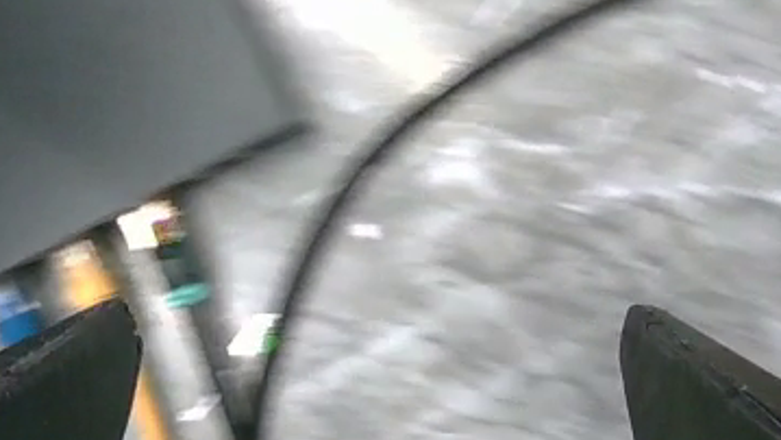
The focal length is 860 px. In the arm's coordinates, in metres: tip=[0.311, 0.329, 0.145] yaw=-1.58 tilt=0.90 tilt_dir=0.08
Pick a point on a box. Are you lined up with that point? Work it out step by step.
Box: pixel (20, 118)
Going straight down, the gripper lands at: (437, 286)
Error right in the image ≈ -0.127 m
Error up in the image ≈ 0.053 m
Image right, in the arm's axes = (cos(yaw), sin(yaw)) = (cos(-1.58), sin(-1.58)) = (-0.009, -1.000)
Image up, in the arm's axes = (-sin(yaw), cos(yaw)) = (1.000, -0.009)
Move = error right × image right + error up × image up = -0.127 × (-0.009, -1.000) + 0.053 × (1.000, -0.009) = (0.054, 0.127) m
Target = tip + move = (0.311, 0.329) + (0.054, 0.127) = (0.365, 0.456) m
Distance to move = √(0.054² + 0.127²) = 0.138 m
Lined up (within 0.02 m)? 0.138 ≥ 0.02, so no
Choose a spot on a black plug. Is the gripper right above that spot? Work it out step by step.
Black plug: pixel (159, 238)
Going straight down, the gripper lands at: (437, 286)
Error right in the image ≈ -0.087 m
Error up in the image ≈ 0.015 m
Image right, in the arm's axes = (cos(yaw), sin(yaw)) = (cos(-1.58), sin(-1.58)) = (-0.009, -1.000)
Image up, in the arm's axes = (-sin(yaw), cos(yaw)) = (1.000, -0.009)
Move = error right × image right + error up × image up = -0.087 × (-0.009, -1.000) + 0.015 × (1.000, -0.009) = (0.016, 0.087) m
Target = tip + move = (0.311, 0.329) + (0.016, 0.087) = (0.327, 0.416) m
Distance to move = √(0.016² + 0.087²) = 0.088 m
Lined up (within 0.02 m)? 0.088 ≥ 0.02, so no
